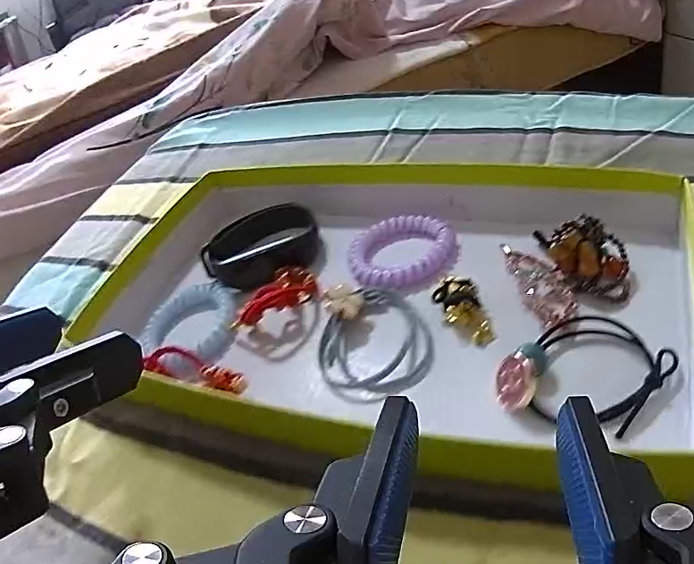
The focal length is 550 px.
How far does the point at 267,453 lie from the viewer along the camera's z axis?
0.21 metres

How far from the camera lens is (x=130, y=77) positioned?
87.1 centimetres

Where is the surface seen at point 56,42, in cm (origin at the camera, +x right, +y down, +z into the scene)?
(-143.2, -107.0, 215.2)

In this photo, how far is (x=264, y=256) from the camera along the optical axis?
27.9cm

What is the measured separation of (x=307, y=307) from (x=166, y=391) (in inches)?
3.22

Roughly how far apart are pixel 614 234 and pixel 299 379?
0.541ft

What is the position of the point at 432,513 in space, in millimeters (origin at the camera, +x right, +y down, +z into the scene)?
(26, 79, 175)

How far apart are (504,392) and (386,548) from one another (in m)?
0.12

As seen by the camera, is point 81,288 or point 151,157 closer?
point 81,288

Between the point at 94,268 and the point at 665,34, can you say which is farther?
the point at 665,34

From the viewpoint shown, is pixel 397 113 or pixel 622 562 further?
pixel 397 113

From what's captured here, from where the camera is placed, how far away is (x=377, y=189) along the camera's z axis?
0.30 meters

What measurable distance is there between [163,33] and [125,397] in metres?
1.29

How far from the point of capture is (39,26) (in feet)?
7.23

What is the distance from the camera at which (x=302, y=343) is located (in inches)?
9.77

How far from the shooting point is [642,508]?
0.07 meters

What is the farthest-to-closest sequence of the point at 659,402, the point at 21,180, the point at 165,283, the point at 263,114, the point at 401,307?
the point at 21,180
the point at 263,114
the point at 165,283
the point at 401,307
the point at 659,402

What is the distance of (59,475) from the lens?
0.751 feet

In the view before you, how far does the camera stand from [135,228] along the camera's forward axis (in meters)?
0.38

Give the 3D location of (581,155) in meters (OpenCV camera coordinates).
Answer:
(0.141, -0.078, 0.307)

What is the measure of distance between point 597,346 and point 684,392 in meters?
0.04

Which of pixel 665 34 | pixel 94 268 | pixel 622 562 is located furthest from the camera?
pixel 665 34

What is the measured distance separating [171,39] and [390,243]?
1165 mm
